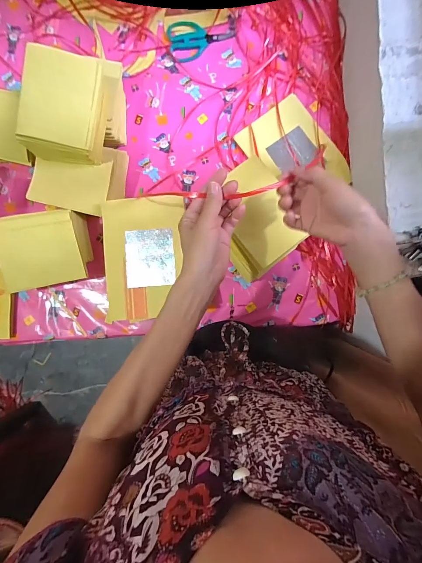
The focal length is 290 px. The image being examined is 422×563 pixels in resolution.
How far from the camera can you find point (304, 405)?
0.310 m

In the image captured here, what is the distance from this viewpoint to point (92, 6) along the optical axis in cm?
62.9

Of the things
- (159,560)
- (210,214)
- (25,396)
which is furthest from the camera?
(25,396)

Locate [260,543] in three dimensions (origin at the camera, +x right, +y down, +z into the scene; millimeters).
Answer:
(27, 146, 160)

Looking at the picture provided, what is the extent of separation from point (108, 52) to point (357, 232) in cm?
67.1

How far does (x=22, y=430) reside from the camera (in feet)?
4.508

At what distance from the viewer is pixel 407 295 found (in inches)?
13.01

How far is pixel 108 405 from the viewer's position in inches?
12.86

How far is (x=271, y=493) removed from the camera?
0.197 m

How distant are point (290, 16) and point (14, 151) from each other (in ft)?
2.147

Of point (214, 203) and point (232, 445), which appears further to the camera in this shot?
point (214, 203)

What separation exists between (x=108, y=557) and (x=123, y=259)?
0.439 meters

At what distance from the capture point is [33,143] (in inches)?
19.74

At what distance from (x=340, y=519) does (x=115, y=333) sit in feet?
1.807

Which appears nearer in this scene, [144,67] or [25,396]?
[144,67]

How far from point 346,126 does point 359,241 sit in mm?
415

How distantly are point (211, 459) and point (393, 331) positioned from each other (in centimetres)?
26.4

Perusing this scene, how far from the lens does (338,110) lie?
0.623 metres

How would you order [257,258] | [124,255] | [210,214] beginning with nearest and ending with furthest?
[210,214] < [257,258] < [124,255]

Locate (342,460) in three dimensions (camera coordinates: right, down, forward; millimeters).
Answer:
(101, 137, 219)

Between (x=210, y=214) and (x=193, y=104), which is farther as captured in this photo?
(x=193, y=104)

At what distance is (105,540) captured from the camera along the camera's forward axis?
0.177 metres

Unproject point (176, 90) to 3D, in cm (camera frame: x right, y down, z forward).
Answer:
(-7.8, -42.7, 64.0)
